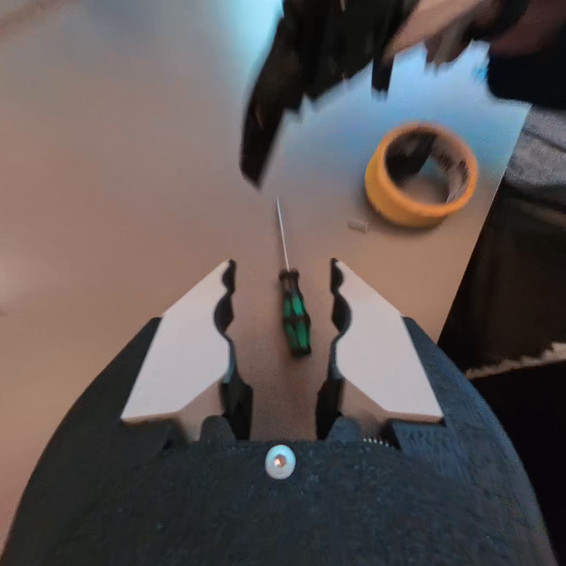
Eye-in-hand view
Give the 3D distance separating the small screwdriver at <295, 316> and the small screw at <357, 225>. Answer in millimetres. 111 millimetres
what depth is the small screwdriver at <295, 316> at
Answer in millimetres. 190 millimetres
Which one is more distant from the lens: pixel <13, 427> or pixel <507, 247>? Pixel <507, 247>
Nearer to camera: the small screw at <357, 225>, or pixel <416, 119>? The small screw at <357, 225>
How much larger is the depth of pixel <128, 85> than that of pixel <282, 529>, in millimetres? 251 millimetres
